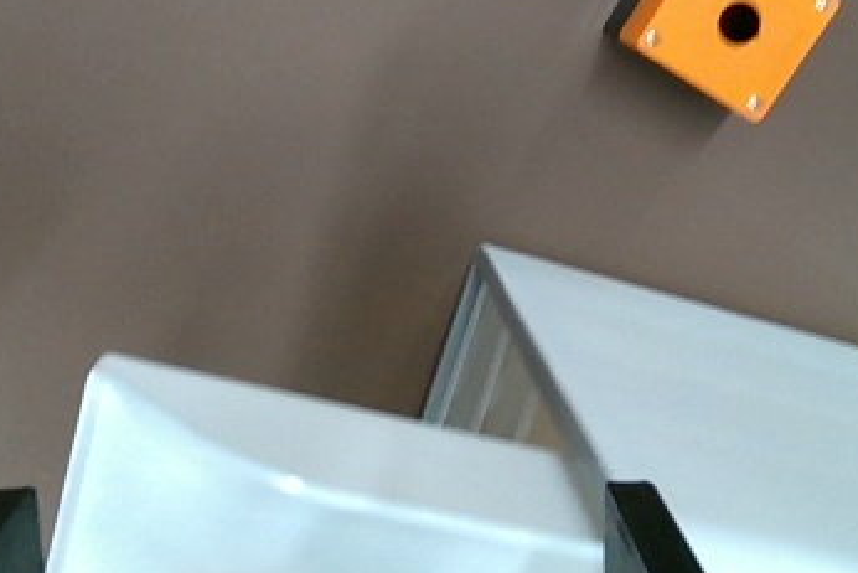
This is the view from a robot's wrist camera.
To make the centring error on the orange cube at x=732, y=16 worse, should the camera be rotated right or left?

Left.

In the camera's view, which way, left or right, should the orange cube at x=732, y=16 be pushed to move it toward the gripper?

Left.

